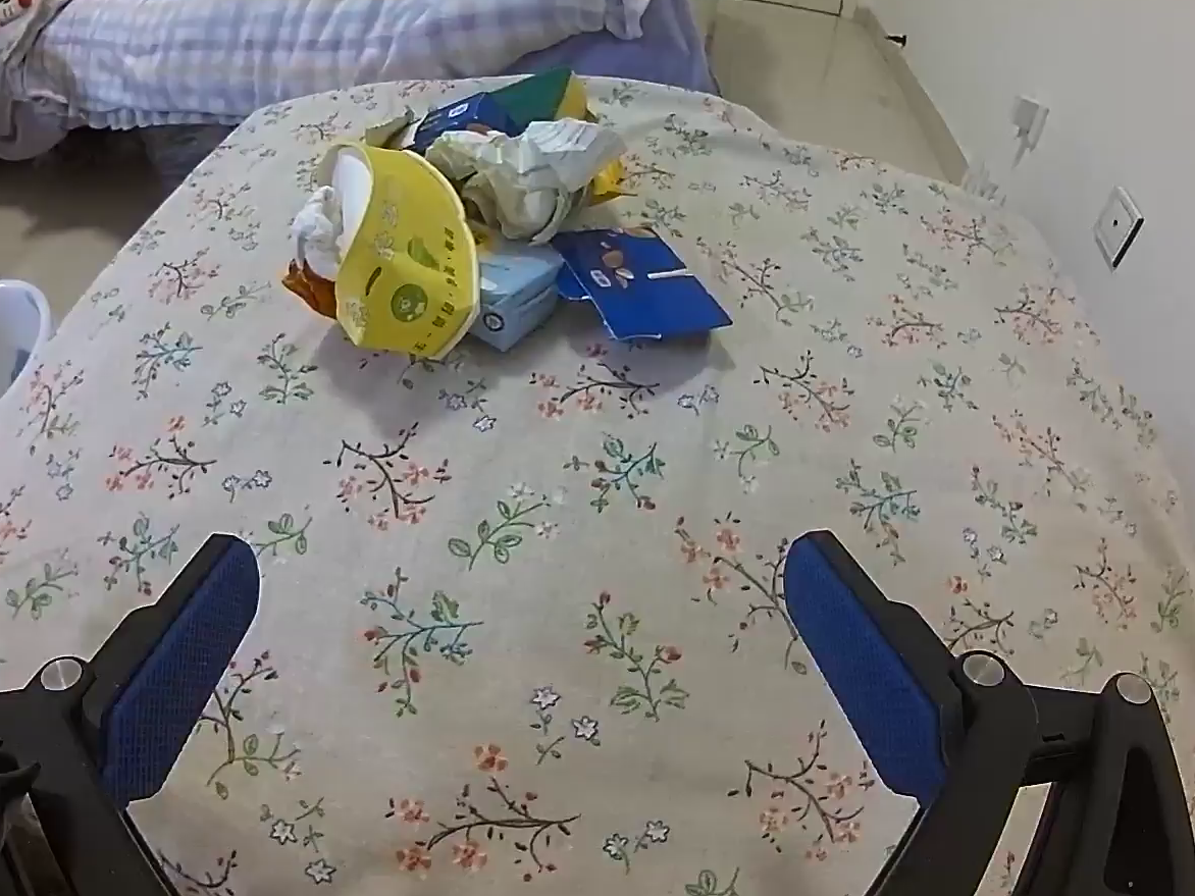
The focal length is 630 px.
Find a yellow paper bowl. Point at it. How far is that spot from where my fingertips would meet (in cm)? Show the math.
Where the fingertips would meet: at (531, 533), depth ~ 12.9 cm
Yellow paper bowl: at (410, 279), depth ~ 25.9 cm
Ahead = object depth - fingertip depth = 25.9 - 12.9 = 13.0 cm
Right of the fingertips ~ -5.0 cm
Down from the fingertips ~ -7.0 cm
Distance = sqrt(ahead**2 + right**2 + down**2) = sqrt(13.0**2 + (-5.0)**2 + (-7.0)**2) = 15.6 cm
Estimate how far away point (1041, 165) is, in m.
0.779
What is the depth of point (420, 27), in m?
0.540
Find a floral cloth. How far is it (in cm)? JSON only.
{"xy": [523, 706], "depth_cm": 19.5}
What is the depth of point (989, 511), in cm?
24.9
